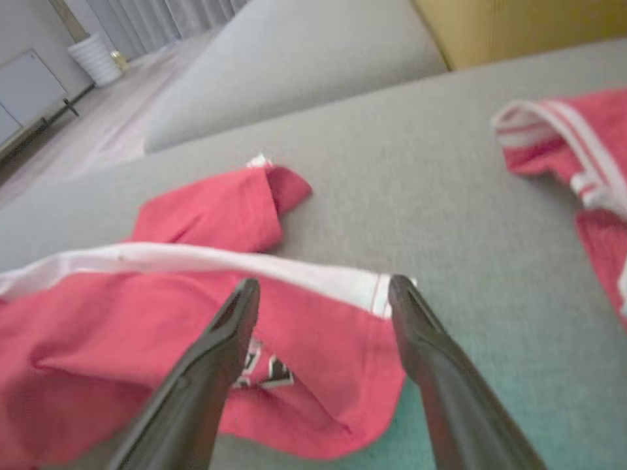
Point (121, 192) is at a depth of 349mm.
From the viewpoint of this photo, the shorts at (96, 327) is 157mm away.
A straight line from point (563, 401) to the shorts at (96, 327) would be 207mm long.
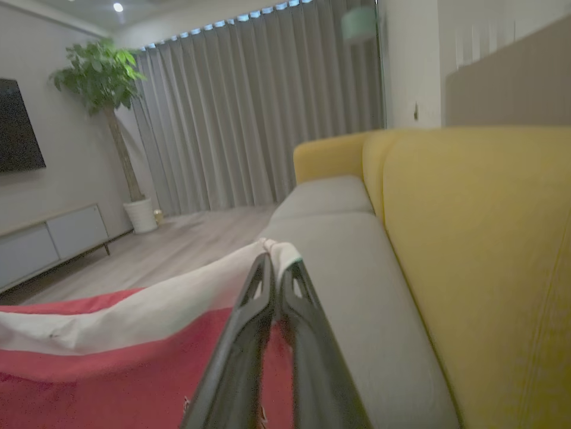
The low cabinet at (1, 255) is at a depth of 1787mm.
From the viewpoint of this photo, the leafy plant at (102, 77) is 2900mm away.
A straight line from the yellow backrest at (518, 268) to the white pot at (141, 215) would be 3544mm long.
